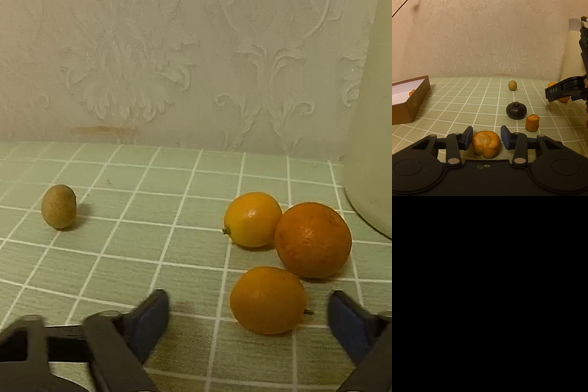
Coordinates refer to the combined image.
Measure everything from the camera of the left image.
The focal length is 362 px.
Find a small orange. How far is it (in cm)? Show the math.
Location: (267, 300)
Endpoints: (230, 292), (305, 310)
Size in the image = sqrt((305 - 230)**2 + (310 - 292)**2) = 77 px
Actual size ~ 3.5 cm
Depth = focal length * actual size / size in the image = 362 * 3.5 / 77 = 16.5 cm
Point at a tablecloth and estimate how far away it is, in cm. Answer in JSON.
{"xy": [10, 263], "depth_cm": 18.6}
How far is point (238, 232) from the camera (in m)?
0.20
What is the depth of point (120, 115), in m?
0.33
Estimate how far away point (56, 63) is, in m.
0.30
